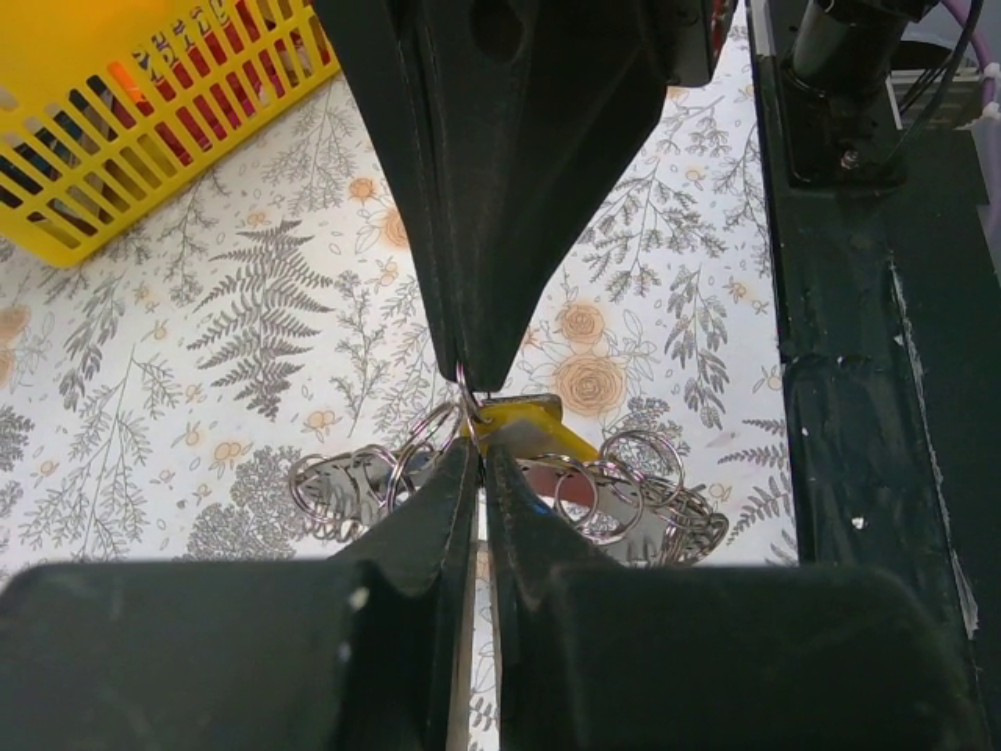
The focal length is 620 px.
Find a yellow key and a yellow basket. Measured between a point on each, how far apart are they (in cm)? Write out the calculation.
Yellow key: at (526, 423), depth ~ 14.7 cm
Yellow basket: at (127, 94), depth ~ 39.0 cm
Offset in the image plane ~ 31.0 cm
Depth offset = 39.0 - 14.7 = 24.3 cm
Straight-line distance = sqrt(offset in the image plane**2 + depth offset**2) = sqrt(31.0**2 + 24.3**2) = 39.4 cm
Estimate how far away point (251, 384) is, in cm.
38.8
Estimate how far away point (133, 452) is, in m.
0.38
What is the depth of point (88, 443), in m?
0.39
